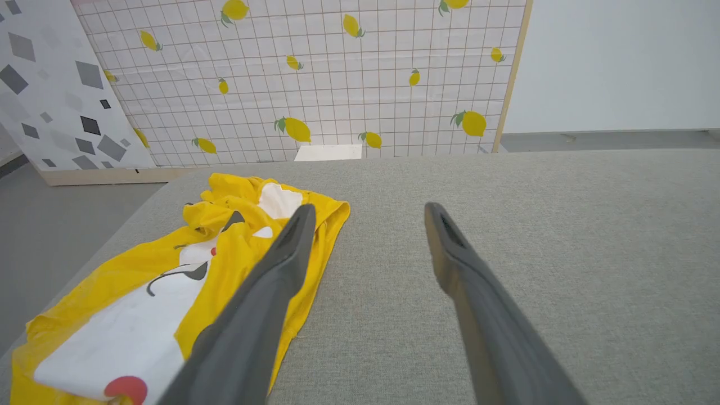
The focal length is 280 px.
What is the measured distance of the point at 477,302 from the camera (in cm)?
6.7

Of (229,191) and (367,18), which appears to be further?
(367,18)

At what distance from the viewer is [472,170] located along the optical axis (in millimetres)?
387

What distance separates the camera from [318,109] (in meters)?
0.877

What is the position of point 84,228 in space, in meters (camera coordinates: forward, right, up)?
(0.894, -0.933, -0.126)

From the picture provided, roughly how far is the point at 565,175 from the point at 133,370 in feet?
1.538

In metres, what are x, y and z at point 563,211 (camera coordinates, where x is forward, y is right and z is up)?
(0.301, 0.228, -0.022)

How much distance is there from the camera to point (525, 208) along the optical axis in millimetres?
309

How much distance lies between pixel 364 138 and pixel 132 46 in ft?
2.414

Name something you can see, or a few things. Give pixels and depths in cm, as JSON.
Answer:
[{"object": "garment", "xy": [168, 292], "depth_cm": 17.5}]

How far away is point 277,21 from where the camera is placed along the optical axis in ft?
2.402

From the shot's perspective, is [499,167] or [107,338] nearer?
[107,338]

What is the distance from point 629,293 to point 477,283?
0.250 metres

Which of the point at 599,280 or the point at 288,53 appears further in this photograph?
the point at 288,53

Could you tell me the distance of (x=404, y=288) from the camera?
0.776 ft

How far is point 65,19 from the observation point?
0.719 meters

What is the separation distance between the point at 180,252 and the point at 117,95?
913 mm

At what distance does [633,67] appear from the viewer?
3.095 feet
